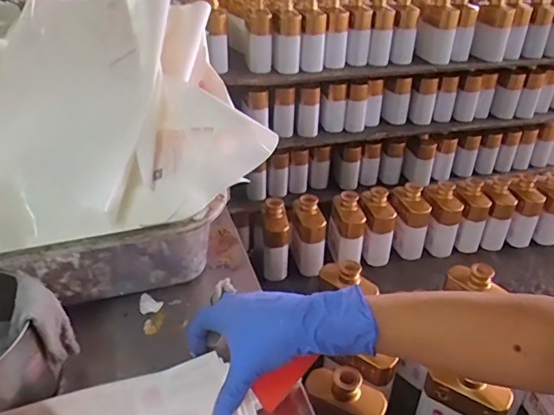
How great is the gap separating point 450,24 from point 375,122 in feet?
1.06

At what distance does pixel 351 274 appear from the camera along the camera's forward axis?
0.83m

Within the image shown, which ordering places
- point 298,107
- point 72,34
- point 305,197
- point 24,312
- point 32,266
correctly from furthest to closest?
point 298,107, point 305,197, point 72,34, point 32,266, point 24,312

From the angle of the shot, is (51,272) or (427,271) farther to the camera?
(427,271)

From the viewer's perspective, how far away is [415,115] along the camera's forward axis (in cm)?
141.2

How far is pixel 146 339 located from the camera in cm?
48.7

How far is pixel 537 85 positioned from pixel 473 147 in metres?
0.24

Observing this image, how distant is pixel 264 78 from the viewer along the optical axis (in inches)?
48.15

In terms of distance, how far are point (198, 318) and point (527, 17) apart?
127.0 cm

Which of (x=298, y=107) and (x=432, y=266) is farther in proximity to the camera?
(x=298, y=107)

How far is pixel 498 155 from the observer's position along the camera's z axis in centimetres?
148.6

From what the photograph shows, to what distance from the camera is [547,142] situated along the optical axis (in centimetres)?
146.7

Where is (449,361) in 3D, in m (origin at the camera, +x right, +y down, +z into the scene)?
(0.127, 0.114, 0.360)

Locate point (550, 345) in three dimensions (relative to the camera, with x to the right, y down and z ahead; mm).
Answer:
(185, 94, 331)

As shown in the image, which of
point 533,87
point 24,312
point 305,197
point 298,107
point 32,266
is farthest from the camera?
point 533,87

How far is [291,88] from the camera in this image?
1225mm

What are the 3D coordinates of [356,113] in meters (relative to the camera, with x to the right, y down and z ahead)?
(0.213, -0.254, 1.316)

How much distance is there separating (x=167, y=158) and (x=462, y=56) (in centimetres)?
107.4

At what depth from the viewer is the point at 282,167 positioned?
1323 millimetres

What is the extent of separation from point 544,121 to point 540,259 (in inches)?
20.60

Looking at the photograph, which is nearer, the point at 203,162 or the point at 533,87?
the point at 203,162

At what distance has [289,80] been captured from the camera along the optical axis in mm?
1208

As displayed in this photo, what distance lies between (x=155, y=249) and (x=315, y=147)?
880 millimetres
